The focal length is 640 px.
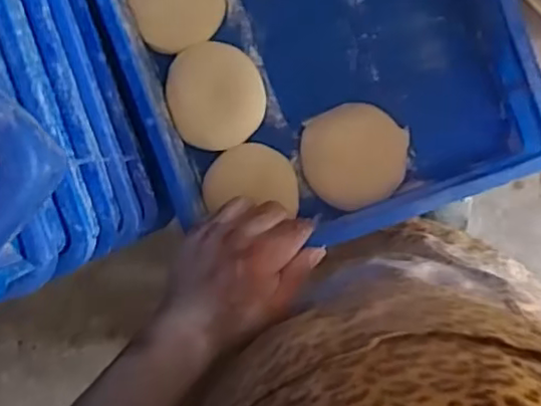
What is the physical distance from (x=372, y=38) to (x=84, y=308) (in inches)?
41.86

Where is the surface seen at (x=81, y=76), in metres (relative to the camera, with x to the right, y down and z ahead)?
(-0.142, -0.095, 0.472)

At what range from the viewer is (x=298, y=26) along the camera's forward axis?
0.576 meters

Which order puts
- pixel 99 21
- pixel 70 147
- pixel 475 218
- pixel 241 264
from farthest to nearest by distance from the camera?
pixel 475 218 → pixel 99 21 → pixel 241 264 → pixel 70 147

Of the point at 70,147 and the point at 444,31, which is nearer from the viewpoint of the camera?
the point at 70,147

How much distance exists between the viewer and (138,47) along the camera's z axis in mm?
551

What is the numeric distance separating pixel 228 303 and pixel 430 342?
6.30 inches

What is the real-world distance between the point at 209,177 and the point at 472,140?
0.233 m

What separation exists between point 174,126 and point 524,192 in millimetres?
989

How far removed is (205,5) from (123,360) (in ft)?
1.042

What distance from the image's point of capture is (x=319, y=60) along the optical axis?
1.890 feet

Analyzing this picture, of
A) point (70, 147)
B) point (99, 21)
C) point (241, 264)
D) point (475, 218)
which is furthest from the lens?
point (475, 218)

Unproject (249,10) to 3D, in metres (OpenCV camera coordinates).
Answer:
(-0.019, -0.174, 0.580)

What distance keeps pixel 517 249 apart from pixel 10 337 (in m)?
1.099

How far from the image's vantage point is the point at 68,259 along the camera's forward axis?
37.6 centimetres

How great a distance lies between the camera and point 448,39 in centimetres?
56.3

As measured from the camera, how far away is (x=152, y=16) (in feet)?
1.887

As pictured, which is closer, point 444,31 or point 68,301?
point 444,31

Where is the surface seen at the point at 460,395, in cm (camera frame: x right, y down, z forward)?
(9.3, 9.4, 32.0)

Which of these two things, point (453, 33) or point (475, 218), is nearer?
point (453, 33)

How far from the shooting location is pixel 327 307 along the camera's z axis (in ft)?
1.565

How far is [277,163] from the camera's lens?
1.899ft

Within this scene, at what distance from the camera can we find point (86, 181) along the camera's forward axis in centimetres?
42.6
